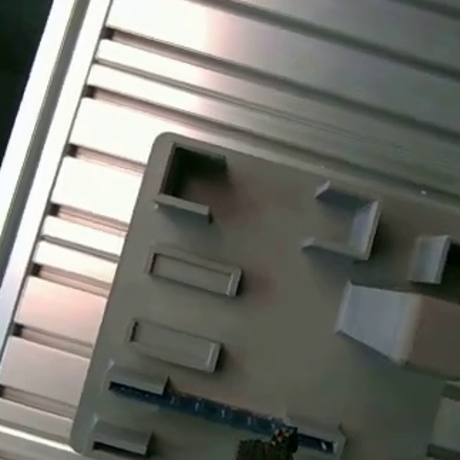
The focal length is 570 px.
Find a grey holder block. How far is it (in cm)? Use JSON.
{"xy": [426, 333], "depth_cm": 21.6}
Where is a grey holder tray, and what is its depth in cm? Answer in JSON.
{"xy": [284, 295], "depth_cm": 35.4}
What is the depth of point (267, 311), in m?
0.35
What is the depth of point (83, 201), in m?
0.36
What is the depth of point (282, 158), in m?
0.36
